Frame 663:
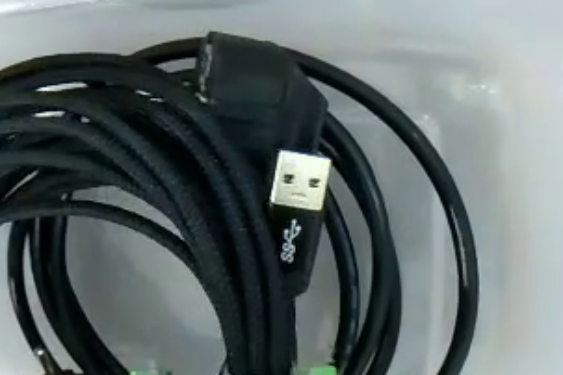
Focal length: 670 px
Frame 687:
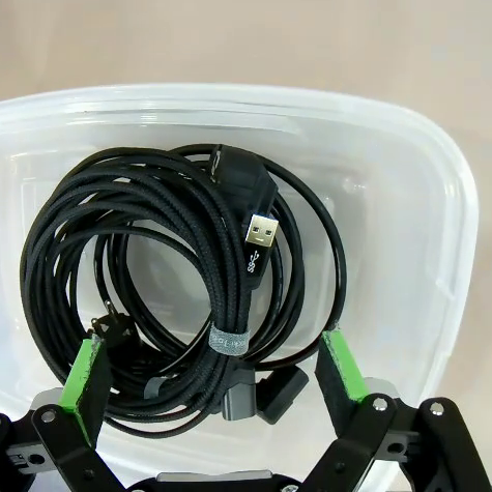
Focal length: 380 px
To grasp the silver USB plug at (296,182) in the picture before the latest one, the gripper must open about 0.5 inches.
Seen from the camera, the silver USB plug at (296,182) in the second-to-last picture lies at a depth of 6.9 inches.
